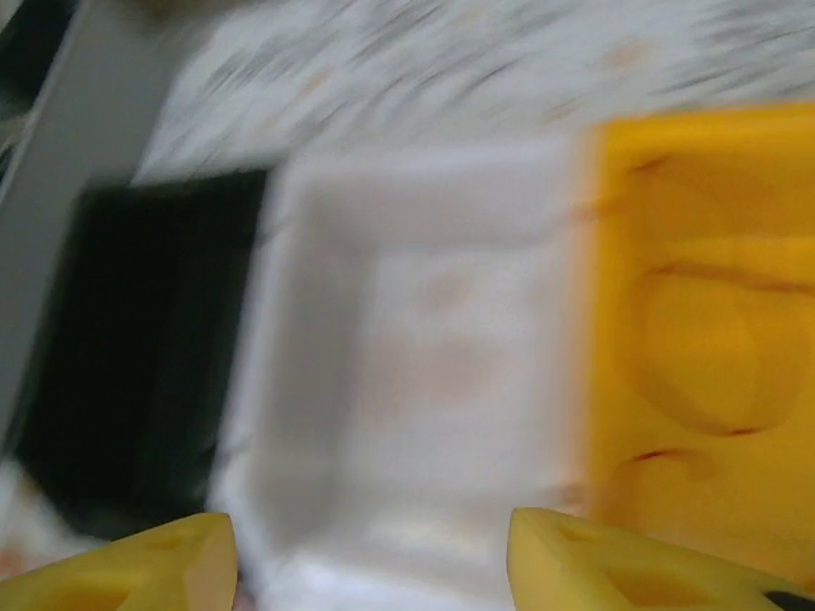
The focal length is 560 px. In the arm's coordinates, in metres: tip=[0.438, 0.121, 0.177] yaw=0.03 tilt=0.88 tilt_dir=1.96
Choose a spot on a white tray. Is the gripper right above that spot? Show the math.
White tray: pixel (403, 354)
Spot straight below the gripper: (514, 535)
Error right in the image ≈ -0.045 m
Error up in the image ≈ 0.083 m
Image right, in the arm's axes = (cos(yaw), sin(yaw)) = (cos(0.03), sin(0.03)) = (1.000, 0.030)
Image up, in the arm's axes = (-sin(yaw), cos(yaw)) = (-0.030, 1.000)
Move = error right × image right + error up × image up = -0.045 × (1.000, 0.030) + 0.083 × (-0.030, 1.000) = (-0.047, 0.082) m
Goal = tip + move = (0.438, 0.121) + (-0.047, 0.082) = (0.391, 0.203) m
Length of the move = √((-0.047)² + 0.082²) = 0.095 m
Lined up (within 0.02 m)? 0.095 ≥ 0.02, so no
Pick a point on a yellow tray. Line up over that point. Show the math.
Yellow tray: pixel (702, 340)
Spot straight below the gripper: (514, 535)
Error right in the image ≈ 0.083 m
Error up in the image ≈ 0.072 m
Image right, in the arm's axes = (cos(yaw), sin(yaw)) = (cos(0.03), sin(0.03)) = (1.000, 0.030)
Image up, in the arm's axes = (-sin(yaw), cos(yaw)) = (-0.030, 1.000)
Move = error right × image right + error up × image up = 0.083 × (1.000, 0.030) + 0.072 × (-0.030, 1.000) = (0.081, 0.074) m
Goal = tip + move = (0.438, 0.121) + (0.081, 0.074) = (0.519, 0.195) m
Length of the move = √(0.081² + 0.074²) = 0.110 m
Lined up already (within 0.02 m)? 0.110 ≥ 0.02, so no
